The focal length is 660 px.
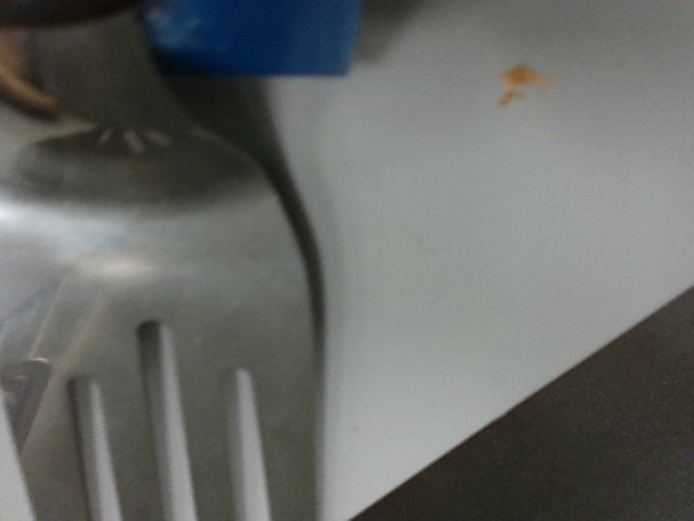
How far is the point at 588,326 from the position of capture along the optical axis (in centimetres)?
9.9

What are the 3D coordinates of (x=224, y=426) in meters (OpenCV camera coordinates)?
(-0.019, 0.024, 0.096)

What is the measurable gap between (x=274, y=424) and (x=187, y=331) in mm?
19

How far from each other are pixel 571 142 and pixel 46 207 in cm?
6.6

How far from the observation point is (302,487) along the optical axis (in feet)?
0.33

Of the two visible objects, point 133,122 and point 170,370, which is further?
point 170,370

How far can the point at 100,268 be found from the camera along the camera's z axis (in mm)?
84

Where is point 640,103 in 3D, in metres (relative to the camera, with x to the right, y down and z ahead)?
(0.037, -0.020, 0.087)

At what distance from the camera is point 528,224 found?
0.09 meters

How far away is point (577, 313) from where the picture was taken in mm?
98

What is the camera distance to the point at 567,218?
0.09 meters

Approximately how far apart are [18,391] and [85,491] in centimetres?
1.9

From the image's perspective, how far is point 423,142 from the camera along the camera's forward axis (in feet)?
0.28

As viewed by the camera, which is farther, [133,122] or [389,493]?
[389,493]

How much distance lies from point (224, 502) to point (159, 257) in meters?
0.04

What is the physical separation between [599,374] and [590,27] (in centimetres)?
5.2

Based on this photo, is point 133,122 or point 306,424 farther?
point 306,424

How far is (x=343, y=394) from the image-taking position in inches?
3.94

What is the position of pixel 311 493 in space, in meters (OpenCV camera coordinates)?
(-0.007, 0.036, 0.102)

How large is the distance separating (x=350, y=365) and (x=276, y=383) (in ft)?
0.04

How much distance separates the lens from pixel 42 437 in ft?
0.31
